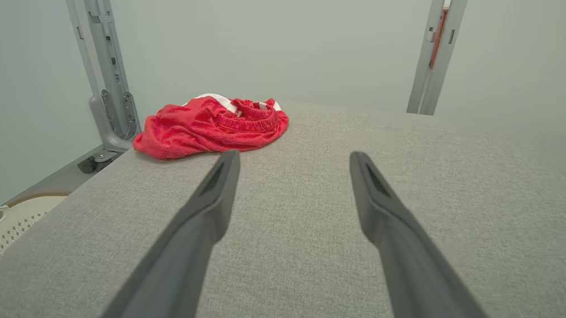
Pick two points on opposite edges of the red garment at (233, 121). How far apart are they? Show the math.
True size ≈ 21.6 cm
Edge pixels: (142, 132), (287, 116)
Apparent size = √((287 − 142)² + (132 − 116)²) = 146 px
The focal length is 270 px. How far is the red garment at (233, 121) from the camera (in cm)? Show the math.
Distance from the camera = focal length × true size ÷ apparent size = 270 × 21.6 ÷ 146 = 39.9 cm
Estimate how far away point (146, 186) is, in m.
0.320
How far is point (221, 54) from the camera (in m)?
0.885
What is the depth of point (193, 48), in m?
0.896
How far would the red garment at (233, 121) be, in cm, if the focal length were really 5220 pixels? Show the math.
Distance from the camera = focal length × true size ÷ apparent size = 5220 × 21.6 ÷ 146 = 772.3 cm
